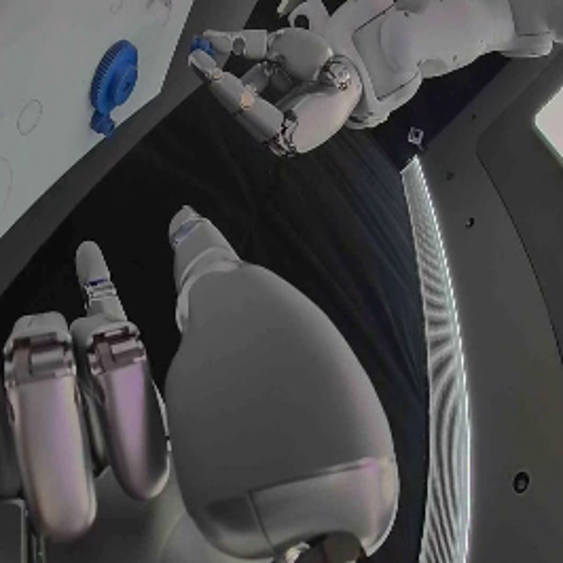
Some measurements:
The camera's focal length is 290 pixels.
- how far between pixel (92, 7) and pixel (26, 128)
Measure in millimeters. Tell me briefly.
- Looks like 84mm.
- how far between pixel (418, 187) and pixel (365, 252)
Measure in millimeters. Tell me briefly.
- Looks like 1642mm.
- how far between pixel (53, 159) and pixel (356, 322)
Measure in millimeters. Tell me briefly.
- Looks like 1249mm.
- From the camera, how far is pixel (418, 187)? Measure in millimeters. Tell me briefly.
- The camera is 2809mm from pixel (418, 187).
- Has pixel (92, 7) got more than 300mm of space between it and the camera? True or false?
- False
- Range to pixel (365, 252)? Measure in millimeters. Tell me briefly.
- Close to 1621mm.
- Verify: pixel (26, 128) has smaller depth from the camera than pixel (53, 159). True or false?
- True
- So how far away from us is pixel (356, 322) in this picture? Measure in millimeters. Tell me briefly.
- Roughly 1289mm.
